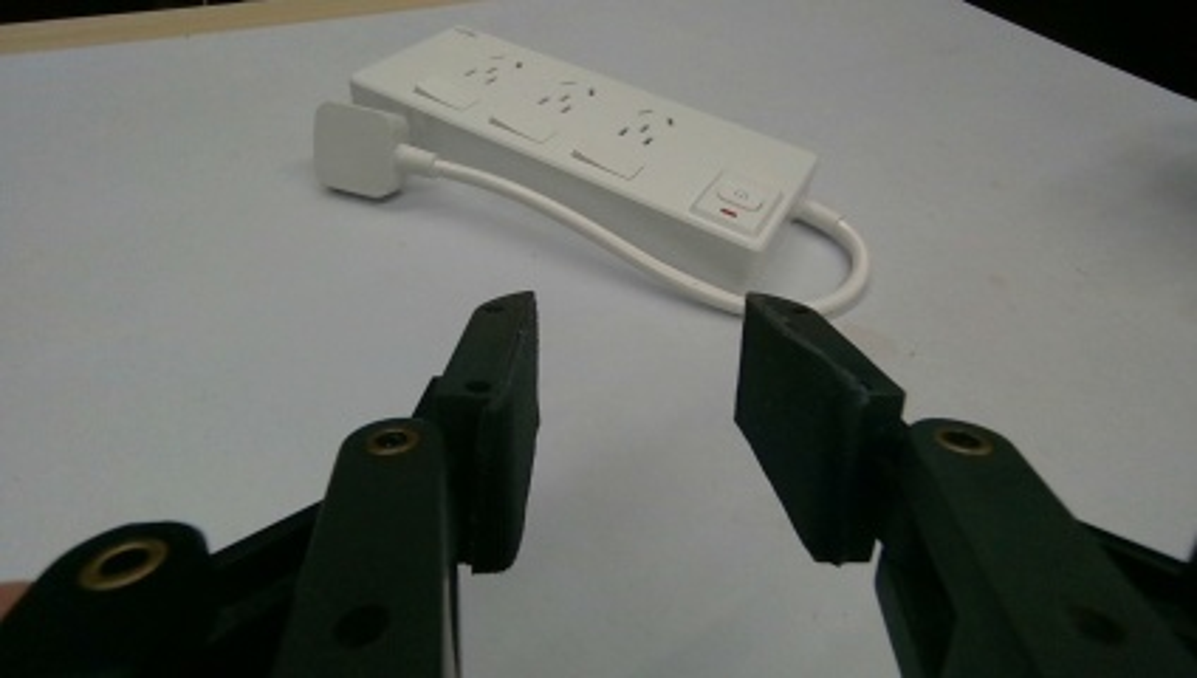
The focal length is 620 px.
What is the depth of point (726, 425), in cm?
20.9
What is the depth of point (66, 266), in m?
0.227
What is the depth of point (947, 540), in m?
0.062
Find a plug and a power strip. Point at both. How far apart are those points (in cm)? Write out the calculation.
Plug: at (359, 134), depth ≈ 25.4 cm
Power strip: at (687, 182), depth ≈ 25.8 cm
Offset across the image ≈ 13.8 cm
Depth offset = 25.8 - 25.4 = 0.4 cm
Total distance = sqrt(offset across the image^2 + depth offset^2) = sqrt(13.8^2 + 0.4^2) = 13.8 cm
